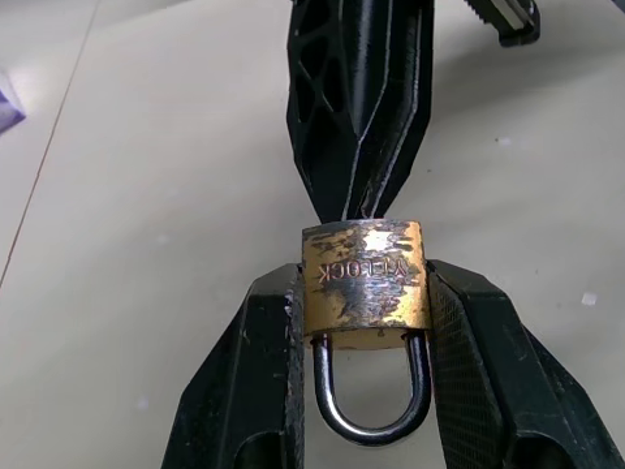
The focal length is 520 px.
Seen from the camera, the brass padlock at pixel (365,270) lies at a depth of 3.6 inches.
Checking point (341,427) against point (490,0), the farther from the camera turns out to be point (490,0).
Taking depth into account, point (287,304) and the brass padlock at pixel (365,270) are 0.7 inches apart.
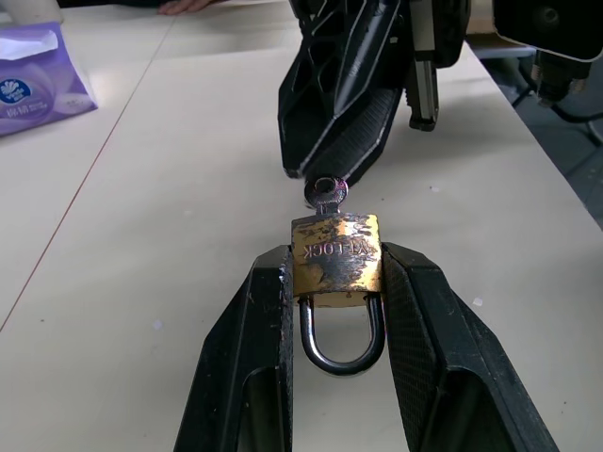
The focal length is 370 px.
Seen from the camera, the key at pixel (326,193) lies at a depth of 4.0 inches.
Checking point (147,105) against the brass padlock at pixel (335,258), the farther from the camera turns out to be point (147,105).
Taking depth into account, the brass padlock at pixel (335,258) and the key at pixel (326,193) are 0.8 inches apart.
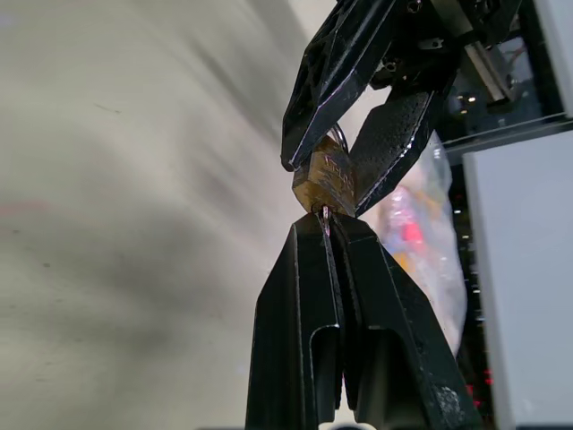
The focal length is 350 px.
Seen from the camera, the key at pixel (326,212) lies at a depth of 3.8 inches.
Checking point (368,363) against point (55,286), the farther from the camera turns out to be point (55,286).
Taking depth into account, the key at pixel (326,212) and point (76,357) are 4.3 inches apart.
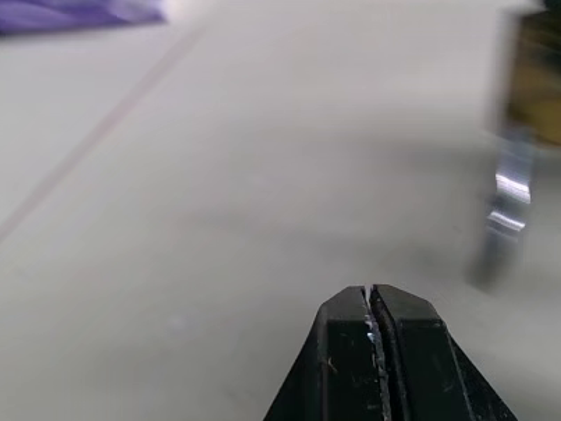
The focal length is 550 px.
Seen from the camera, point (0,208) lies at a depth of 10.4 inches.
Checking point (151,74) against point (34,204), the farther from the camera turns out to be point (151,74).
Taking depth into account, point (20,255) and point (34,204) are 1.4 inches apart.
